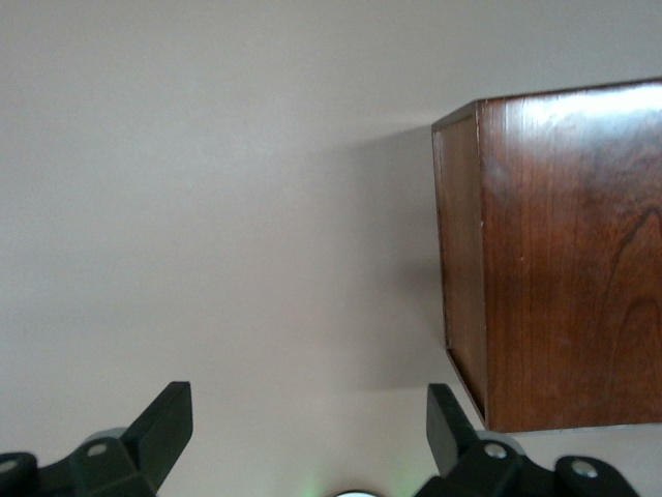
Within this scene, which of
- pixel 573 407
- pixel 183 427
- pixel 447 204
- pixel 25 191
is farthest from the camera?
pixel 25 191

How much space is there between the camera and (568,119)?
14.12 inches

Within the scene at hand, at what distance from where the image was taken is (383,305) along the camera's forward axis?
0.625m

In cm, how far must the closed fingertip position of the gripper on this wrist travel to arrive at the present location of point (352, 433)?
56.6

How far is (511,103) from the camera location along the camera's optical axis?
35.9cm

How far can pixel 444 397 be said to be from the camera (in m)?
0.137

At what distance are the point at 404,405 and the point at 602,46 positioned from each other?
1.958 ft

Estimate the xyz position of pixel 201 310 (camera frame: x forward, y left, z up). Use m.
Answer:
(0.641, 0.213, -0.091)

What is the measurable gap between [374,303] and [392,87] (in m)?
0.318

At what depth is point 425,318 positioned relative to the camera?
2.053ft

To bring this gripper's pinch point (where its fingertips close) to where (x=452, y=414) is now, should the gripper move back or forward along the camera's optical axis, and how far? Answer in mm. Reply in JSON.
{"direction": "back", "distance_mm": 39}

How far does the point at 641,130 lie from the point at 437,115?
0.259 metres

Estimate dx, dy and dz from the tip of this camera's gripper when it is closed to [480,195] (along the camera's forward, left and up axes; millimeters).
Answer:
(215, -149, 117)

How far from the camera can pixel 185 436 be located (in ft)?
0.494

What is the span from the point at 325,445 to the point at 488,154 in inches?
21.49

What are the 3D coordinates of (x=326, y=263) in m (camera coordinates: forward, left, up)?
(0.616, 0.012, -0.016)

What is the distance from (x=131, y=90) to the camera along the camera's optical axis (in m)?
0.577

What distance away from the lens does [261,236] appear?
24.11 inches

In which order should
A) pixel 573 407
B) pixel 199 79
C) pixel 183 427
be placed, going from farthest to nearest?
pixel 199 79 > pixel 573 407 > pixel 183 427

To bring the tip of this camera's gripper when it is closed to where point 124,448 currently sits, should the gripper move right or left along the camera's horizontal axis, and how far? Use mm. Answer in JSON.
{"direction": "left", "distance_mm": 46}

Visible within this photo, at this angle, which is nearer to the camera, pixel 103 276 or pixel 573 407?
pixel 573 407

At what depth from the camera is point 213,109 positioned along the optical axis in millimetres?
578

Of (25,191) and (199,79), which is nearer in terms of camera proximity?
(199,79)

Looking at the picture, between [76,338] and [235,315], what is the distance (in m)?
0.276

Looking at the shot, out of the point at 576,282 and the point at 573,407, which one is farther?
the point at 573,407

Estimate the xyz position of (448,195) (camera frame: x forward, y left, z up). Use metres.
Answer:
(0.512, -0.146, 0.074)

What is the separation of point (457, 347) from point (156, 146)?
52.5 centimetres
